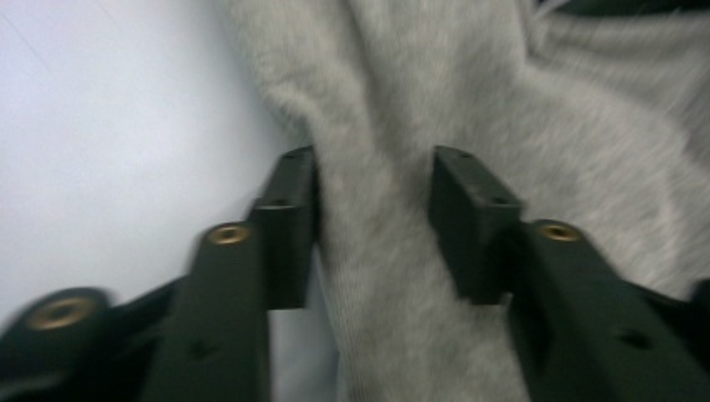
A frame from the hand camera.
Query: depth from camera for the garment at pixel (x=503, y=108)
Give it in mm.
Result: 125 mm
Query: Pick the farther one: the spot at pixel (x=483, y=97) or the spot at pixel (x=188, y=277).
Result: the spot at pixel (x=483, y=97)
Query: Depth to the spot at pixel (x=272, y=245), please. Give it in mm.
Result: 80 mm
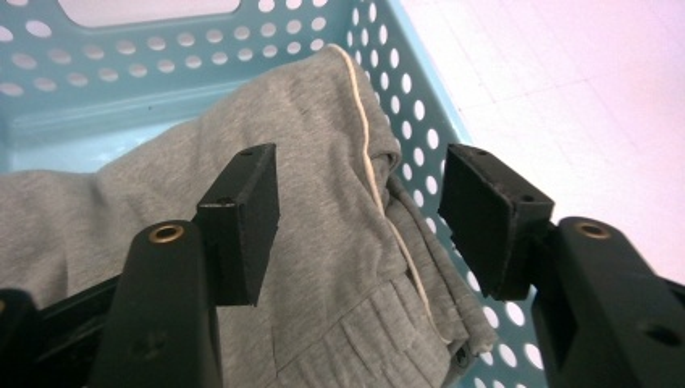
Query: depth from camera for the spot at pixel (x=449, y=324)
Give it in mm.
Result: 141 mm
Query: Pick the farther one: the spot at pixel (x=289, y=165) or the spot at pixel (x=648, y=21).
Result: the spot at pixel (x=648, y=21)
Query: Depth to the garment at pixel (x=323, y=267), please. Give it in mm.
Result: 145 mm
